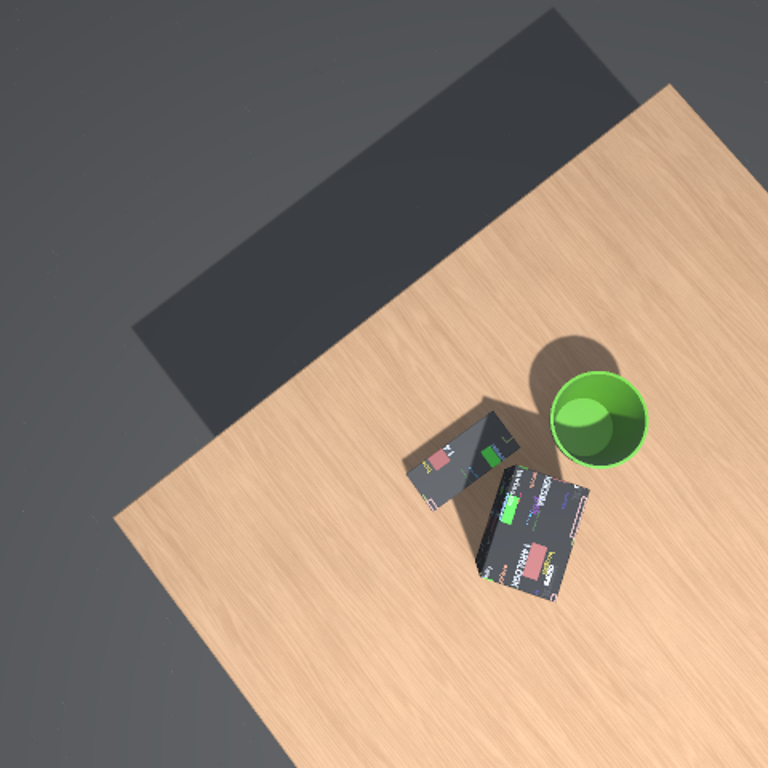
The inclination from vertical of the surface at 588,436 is 90 degrees.
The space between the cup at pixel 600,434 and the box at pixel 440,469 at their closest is 3.4 cm.
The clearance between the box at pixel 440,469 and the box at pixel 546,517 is 0.8 cm.
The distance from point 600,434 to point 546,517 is 18.4 cm.
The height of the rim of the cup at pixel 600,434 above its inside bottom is 8.9 cm.
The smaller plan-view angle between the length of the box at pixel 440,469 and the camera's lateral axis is 35 degrees.
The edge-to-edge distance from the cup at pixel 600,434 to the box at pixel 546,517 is 2.2 cm.
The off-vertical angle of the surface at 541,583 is 90 degrees.
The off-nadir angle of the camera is 9 degrees.
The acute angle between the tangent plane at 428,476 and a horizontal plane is 0 degrees.
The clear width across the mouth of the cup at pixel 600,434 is 8.6 cm.
